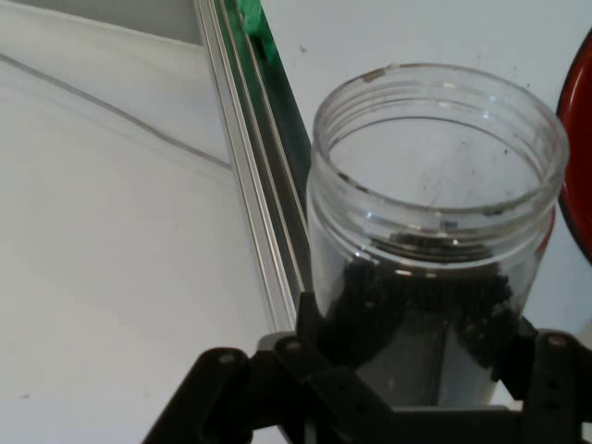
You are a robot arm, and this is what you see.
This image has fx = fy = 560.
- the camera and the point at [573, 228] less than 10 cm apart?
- no
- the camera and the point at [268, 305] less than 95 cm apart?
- yes
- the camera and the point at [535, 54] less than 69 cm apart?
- yes
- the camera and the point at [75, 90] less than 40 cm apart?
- no
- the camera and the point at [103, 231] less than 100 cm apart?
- yes
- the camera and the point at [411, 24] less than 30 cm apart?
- no
